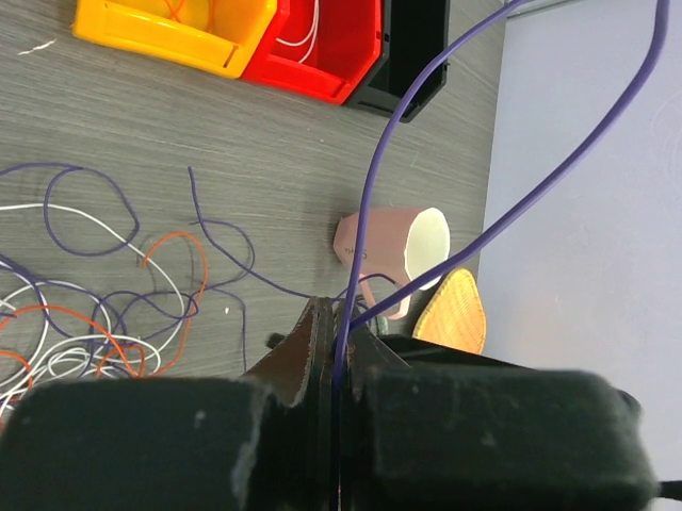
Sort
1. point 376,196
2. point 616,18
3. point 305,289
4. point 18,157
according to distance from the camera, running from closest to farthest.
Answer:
point 18,157 → point 305,289 → point 376,196 → point 616,18

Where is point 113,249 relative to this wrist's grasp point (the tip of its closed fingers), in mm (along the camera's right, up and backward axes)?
(-168, 24, -163)

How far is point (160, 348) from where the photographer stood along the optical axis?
347 millimetres

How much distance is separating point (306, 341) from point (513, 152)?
30.74 inches

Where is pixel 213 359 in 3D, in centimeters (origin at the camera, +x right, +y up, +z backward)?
(-11.9, -9.4, -38.7)

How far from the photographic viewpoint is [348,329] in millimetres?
108

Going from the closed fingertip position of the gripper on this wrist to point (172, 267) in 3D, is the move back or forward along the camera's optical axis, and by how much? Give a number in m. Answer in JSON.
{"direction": "forward", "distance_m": 0.200}

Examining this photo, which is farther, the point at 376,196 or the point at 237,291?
the point at 376,196

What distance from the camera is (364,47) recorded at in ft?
1.279

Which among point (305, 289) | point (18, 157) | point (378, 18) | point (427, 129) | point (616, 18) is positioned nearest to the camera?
point (18, 157)

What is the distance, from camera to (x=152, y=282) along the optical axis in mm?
339

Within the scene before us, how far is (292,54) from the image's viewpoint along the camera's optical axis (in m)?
0.411

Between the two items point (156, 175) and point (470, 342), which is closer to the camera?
point (156, 175)

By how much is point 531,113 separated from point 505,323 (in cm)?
38.8

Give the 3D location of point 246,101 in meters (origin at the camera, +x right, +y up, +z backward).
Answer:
(-0.088, 0.144, -0.383)

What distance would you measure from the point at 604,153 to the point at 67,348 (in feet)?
2.523

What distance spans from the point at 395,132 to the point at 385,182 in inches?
2.70

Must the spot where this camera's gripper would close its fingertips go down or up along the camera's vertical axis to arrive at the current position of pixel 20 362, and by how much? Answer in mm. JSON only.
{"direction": "down", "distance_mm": 53}

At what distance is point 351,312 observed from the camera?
12.1cm

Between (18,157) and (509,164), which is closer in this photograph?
(18,157)

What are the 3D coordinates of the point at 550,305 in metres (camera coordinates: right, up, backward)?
(0.365, -0.083, -0.729)

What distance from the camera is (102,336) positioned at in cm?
30.5

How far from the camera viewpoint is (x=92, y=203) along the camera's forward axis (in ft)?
0.986

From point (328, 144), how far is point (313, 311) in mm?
367

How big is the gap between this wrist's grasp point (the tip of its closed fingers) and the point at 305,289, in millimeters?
315

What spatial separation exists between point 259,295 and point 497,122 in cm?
61.3

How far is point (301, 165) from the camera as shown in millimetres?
438
